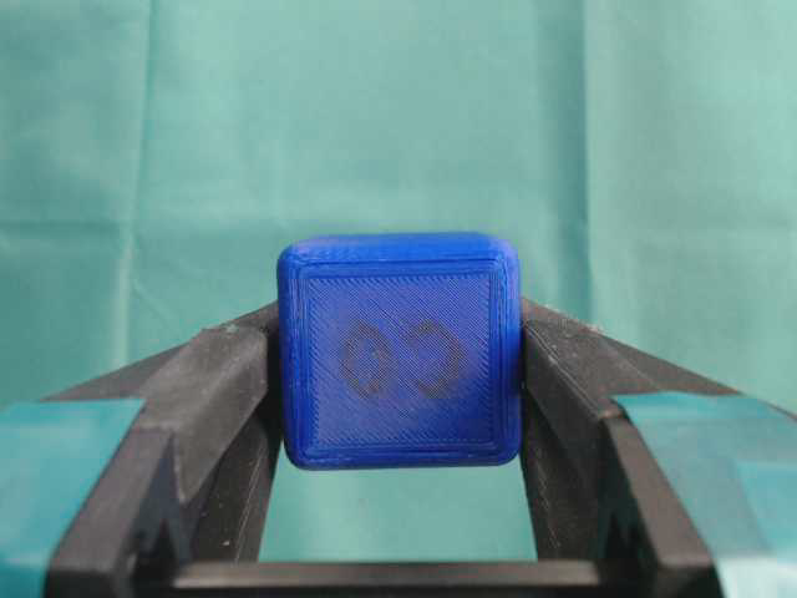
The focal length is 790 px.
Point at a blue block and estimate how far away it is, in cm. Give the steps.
Location: (400, 349)
Edge pixels: (280, 354), (519, 348)
Span in the image = √((519 - 280)² + (354 - 348)²) = 239 px
True span ≈ 4.3 cm
Depth = focal length · true span / span in the image = 790 · 4.3 / 239 = 14.2 cm
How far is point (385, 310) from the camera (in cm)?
14.1
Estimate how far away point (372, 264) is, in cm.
14.1
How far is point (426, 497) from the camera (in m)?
0.409
